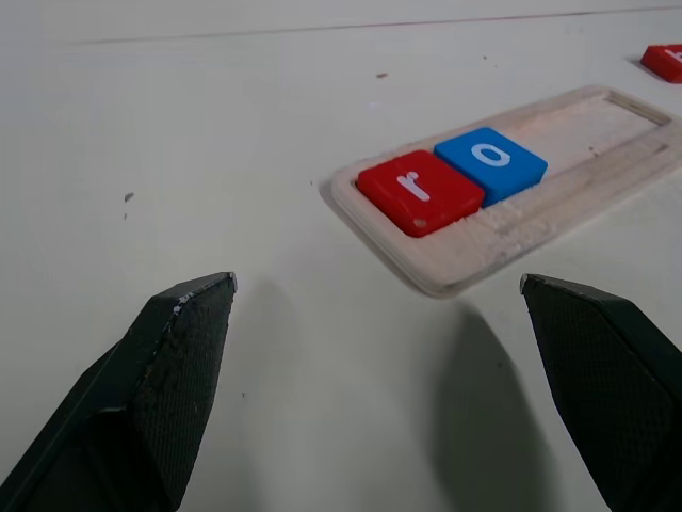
the surface at (384,415) camera depth	99 millimeters
the surface at (297,290) z-depth	122 millimeters
the surface at (539,318) → the surface at (297,290) length	64 millimeters
the surface at (539,318) z-depth	93 millimeters
camera range to the surface at (364,362)	108 millimeters
estimated depth of the surface at (471,193)	143 millimeters
